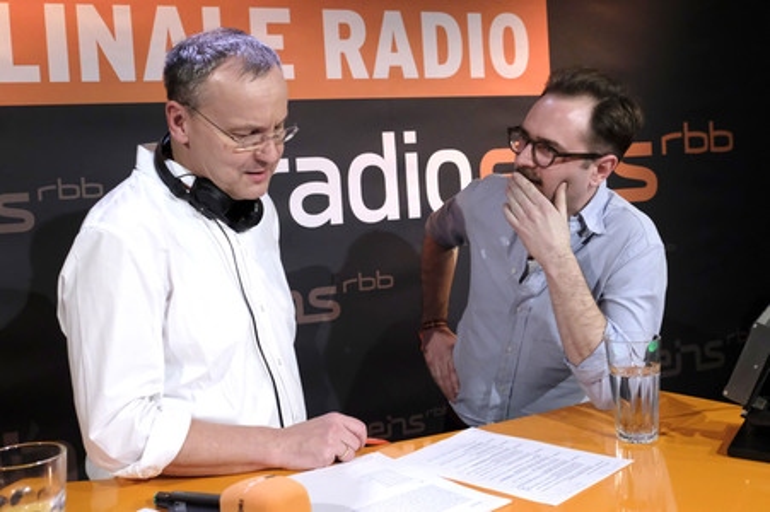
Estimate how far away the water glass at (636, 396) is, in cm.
97.2
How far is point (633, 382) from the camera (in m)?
0.930
